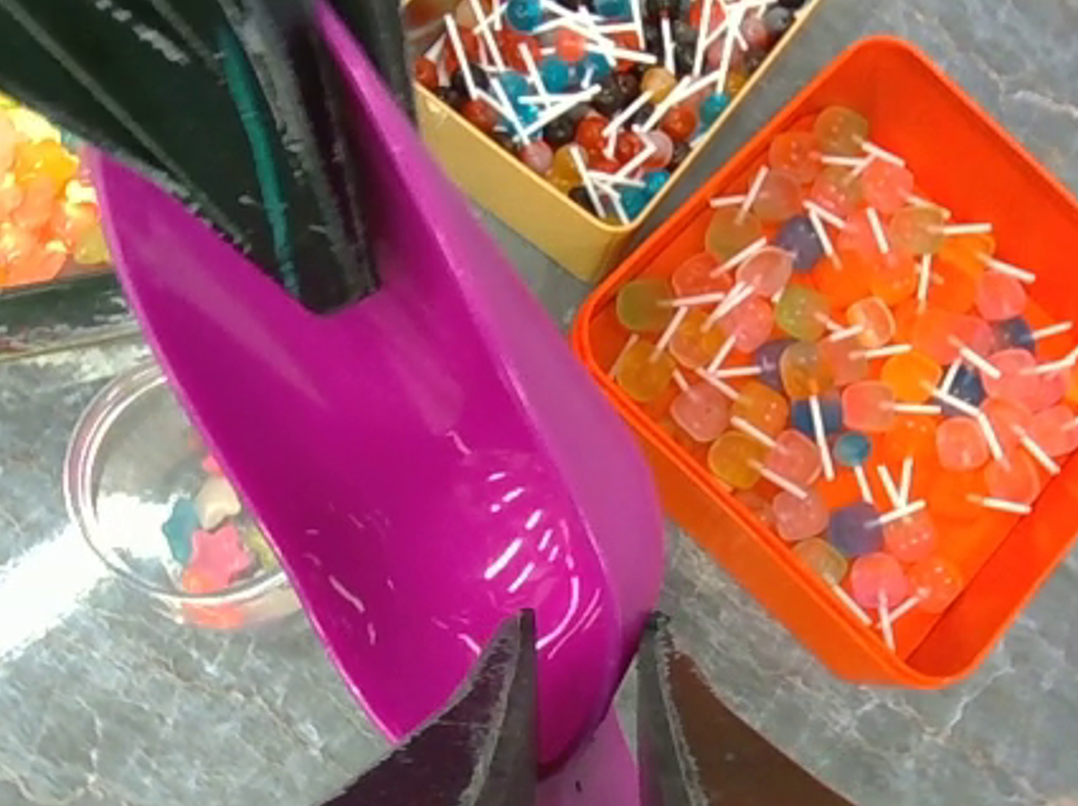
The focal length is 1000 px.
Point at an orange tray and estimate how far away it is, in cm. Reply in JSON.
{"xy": [960, 153], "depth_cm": 39.6}
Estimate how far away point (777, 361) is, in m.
0.397
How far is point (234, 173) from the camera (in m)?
0.126
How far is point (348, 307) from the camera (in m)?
0.149
